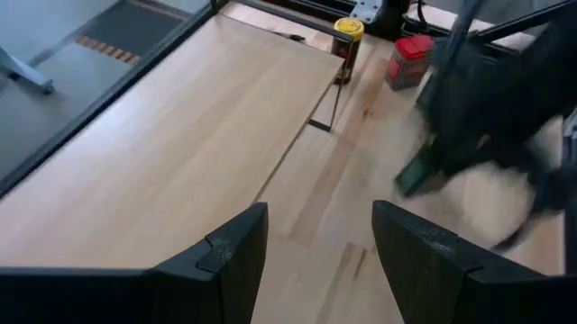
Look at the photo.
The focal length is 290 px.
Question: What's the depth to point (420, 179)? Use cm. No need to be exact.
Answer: 35 centimetres

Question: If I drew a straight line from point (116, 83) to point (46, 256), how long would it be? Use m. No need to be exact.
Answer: 0.38 metres

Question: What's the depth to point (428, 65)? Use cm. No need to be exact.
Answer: 51 centimetres

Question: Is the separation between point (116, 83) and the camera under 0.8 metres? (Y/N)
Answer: Y

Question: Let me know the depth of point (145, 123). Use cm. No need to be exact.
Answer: 31 centimetres

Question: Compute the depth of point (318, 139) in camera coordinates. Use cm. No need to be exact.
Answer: 48 centimetres

